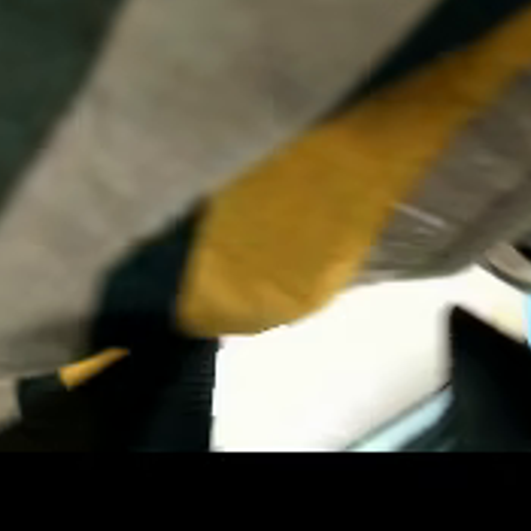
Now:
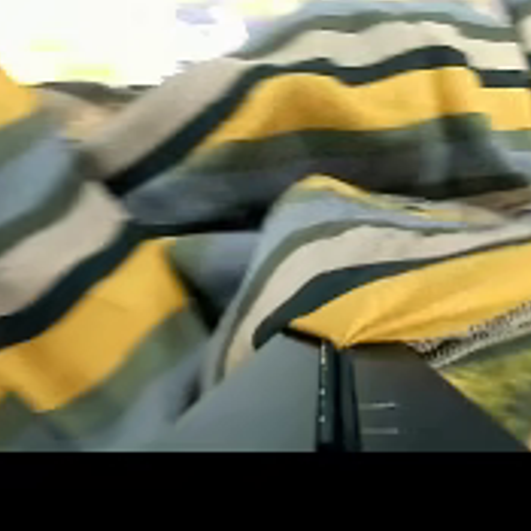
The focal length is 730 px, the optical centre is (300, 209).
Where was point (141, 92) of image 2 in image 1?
out of view
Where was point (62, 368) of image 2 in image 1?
out of view
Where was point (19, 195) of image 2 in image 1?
out of view
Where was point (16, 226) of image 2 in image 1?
out of view
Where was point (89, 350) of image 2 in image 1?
out of view
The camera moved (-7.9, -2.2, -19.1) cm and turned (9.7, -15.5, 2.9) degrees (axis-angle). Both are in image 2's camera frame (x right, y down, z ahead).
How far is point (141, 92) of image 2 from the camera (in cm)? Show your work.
Match in image 1: out of view, so can't triangulate
Depth ≈ 37.0 cm
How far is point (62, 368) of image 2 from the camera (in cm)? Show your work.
Match in image 1: out of view, so can't triangulate
Depth ≈ 30.2 cm
